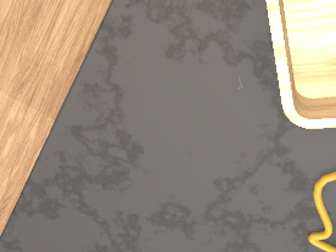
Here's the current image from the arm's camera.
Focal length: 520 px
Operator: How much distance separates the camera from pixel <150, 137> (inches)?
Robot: About 17.7 in.
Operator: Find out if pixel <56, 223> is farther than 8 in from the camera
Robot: Yes.
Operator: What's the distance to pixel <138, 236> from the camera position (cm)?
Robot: About 51.5 cm.
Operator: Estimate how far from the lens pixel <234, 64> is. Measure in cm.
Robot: About 39.5 cm.
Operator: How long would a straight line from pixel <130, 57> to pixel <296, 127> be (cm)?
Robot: About 14.1 cm.
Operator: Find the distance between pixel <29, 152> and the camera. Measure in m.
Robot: About 1.453 m.
